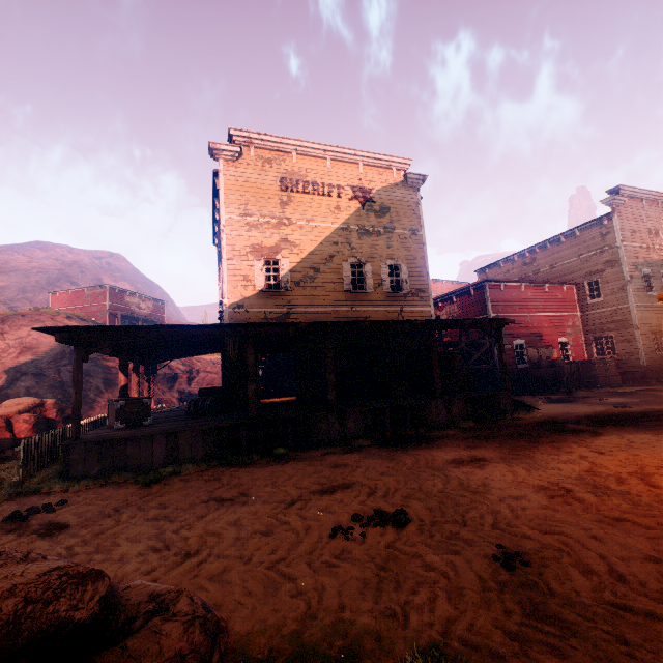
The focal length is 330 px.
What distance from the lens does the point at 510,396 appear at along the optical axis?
12656 millimetres

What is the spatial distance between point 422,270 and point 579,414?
8.95 metres

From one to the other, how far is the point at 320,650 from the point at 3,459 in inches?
519

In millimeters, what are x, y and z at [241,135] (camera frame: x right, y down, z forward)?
(-3890, -8522, 14391)

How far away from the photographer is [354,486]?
622 centimetres

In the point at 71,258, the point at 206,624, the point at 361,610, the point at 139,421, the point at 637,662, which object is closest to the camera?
the point at 206,624

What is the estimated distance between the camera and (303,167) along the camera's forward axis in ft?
50.8

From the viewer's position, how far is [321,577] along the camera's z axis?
3486mm

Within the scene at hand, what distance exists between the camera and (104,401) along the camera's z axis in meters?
20.8

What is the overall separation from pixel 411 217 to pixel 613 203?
14913 mm

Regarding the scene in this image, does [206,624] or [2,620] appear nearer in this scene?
[2,620]

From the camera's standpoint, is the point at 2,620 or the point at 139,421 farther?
the point at 139,421

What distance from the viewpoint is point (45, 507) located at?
6242mm

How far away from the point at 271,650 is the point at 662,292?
30.1 m

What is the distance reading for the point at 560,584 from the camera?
10.1 ft

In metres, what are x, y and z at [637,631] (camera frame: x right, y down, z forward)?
(2.34, 2.29, 2.53)

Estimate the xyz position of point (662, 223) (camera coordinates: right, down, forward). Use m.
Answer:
(23.17, -7.58, 23.20)

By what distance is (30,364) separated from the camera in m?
20.2

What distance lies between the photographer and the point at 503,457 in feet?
24.3

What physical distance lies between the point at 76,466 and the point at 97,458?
46 cm

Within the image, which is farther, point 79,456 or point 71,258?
point 71,258

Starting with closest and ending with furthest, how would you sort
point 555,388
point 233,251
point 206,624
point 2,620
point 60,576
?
point 2,620
point 60,576
point 206,624
point 233,251
point 555,388

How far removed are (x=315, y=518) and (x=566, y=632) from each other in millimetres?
3204
